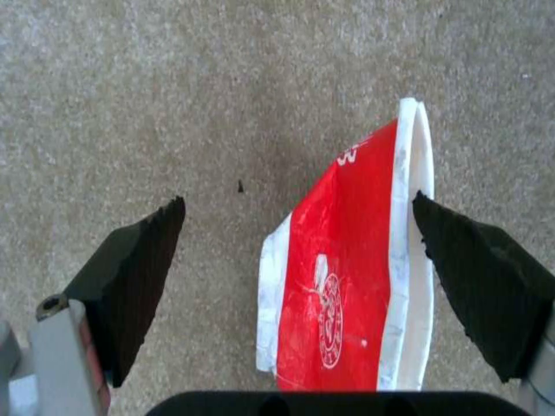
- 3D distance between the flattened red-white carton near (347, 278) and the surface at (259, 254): 3 in.
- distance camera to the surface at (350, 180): 6 in.
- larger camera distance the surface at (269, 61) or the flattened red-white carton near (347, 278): The surface at (269, 61).
